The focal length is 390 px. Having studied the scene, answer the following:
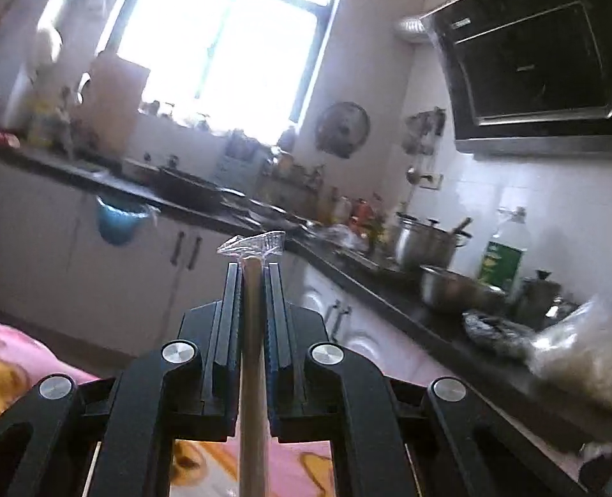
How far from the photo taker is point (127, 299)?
1350 mm

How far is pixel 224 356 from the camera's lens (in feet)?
0.274

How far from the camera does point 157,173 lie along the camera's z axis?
4.946 feet

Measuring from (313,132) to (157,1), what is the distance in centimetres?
112.4

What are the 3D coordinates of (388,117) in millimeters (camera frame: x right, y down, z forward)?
(483, -720, 2109)

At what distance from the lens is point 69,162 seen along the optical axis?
1.379 metres

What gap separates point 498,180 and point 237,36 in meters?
1.502

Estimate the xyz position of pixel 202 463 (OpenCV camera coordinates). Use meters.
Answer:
(-0.116, 0.273, 0.427)

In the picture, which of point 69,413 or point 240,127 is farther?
point 240,127

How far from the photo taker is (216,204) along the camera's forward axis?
61.13 inches

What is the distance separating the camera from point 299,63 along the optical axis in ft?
6.557

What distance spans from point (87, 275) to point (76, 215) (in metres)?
0.228

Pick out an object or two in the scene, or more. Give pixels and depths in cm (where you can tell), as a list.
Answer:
- wrapped chopstick (253,390): 10.4 cm
- window (232,13)

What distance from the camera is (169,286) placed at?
4.563ft

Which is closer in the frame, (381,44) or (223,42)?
(223,42)

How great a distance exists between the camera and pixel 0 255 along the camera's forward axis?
1.145 m

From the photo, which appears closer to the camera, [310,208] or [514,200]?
[514,200]

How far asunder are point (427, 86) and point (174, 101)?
53.55 inches
